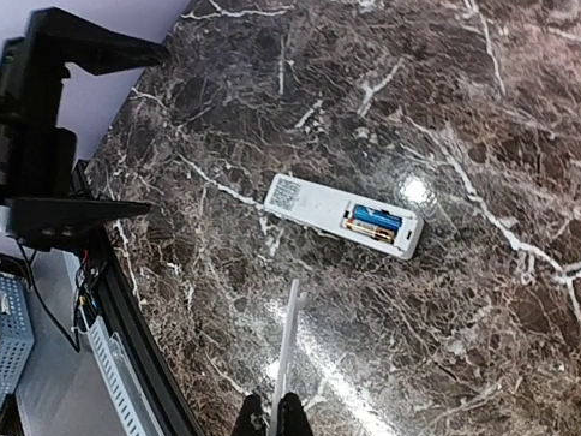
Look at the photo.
more distant: the surface at (173, 232) or the surface at (335, 163): surface at (173, 232)
camera-to-surface at (547, 28) distance (millimetres): 273
the surface at (335, 163)–the surface at (547, 28) distance (millimetres): 229
